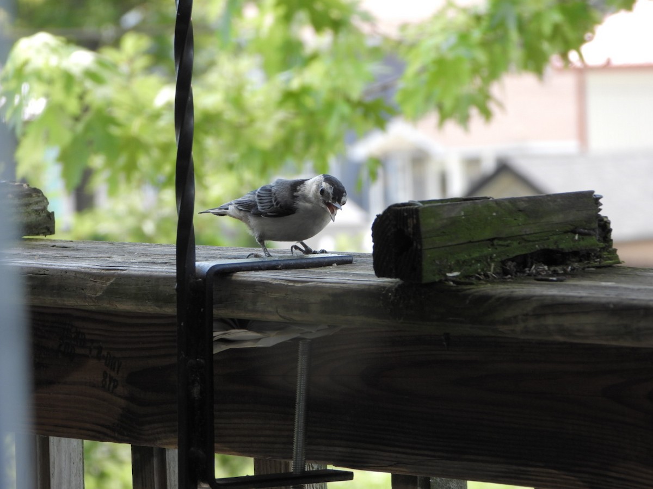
The z-distance from the camera to the threaded metal rod at (x=300, y=408) is 896 mm.
For the spot at pixel (x=281, y=296) versus the white-breasted nuthatch at (x=287, y=209), closer to the camera is the spot at pixel (x=281, y=296).
The camera's distance to the spot at pixel (x=149, y=387) comes out to 971 mm.
